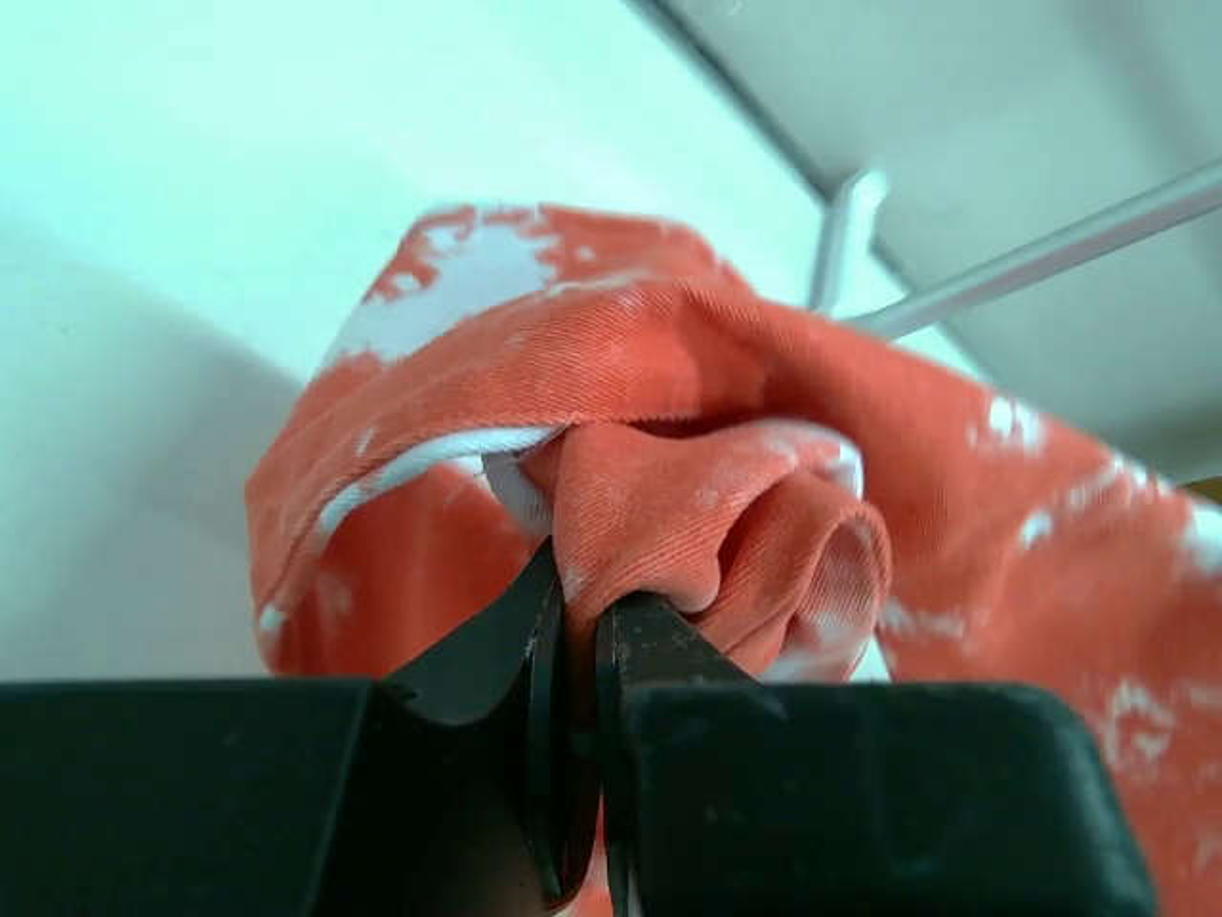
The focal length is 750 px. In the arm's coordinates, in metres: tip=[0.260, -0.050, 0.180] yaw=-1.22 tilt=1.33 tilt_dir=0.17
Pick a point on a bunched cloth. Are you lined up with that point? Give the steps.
Bunched cloth: at (726, 526)
Spot straight below the gripper: (586, 550)
Error right in the picture ~ 0.002 m
Error up in the picture ~ -0.004 m
Picture right, in the arm's axes = (cos(yaw), sin(yaw)) = (cos(-1.22), sin(-1.22)) = (0.344, -0.939)
Picture up, in the arm's axes = (-sin(yaw), cos(yaw)) = (0.939, 0.344)
Move = error right * picture right + error up * picture up = 0.002 * (0.344, -0.939) + (-0.004) * (0.939, 0.344) = (-0.003, -0.003) m
Goal = tip + move = (0.260, -0.050) + (-0.003, -0.003) = (0.257, -0.053) m
Length of the move = sqrt((-0.003)**2 + (-0.003)**2) = 0.004 m
Lined up (within 0.02 m)? 0.004 < 0.02, so yes
